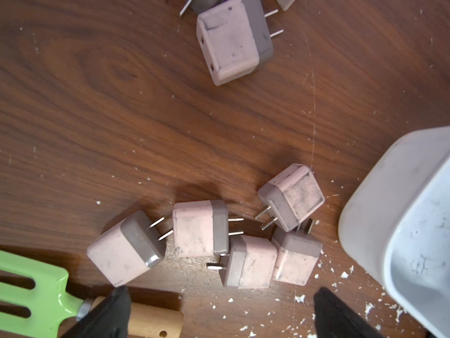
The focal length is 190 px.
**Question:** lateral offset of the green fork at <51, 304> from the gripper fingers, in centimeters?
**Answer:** 13.8 cm left

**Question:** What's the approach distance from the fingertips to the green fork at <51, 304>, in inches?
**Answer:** 1.3 in

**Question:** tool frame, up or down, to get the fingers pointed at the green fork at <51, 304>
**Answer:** down

